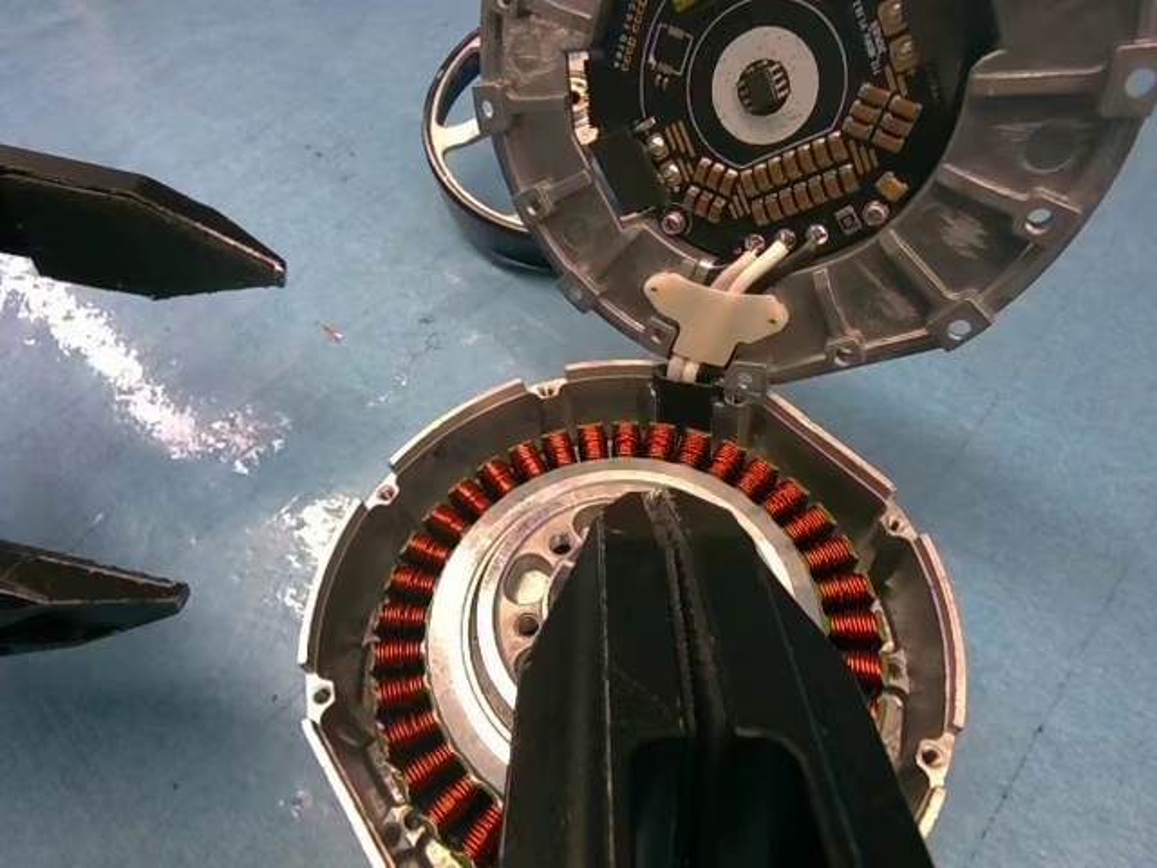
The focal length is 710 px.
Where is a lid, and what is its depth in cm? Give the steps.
Location: (906, 154)
Endpoints: (514, 194), (1101, 194)
Apparent size = 1101 - 514 = 587 px
Actual size ≈ 9.0 cm
Distance from the camera = focal length × actual size / apparent size = 710 × 9.0 / 587 = 10.9 cm
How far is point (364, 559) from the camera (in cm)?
12.4
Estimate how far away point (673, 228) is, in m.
0.129
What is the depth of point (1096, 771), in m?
0.121
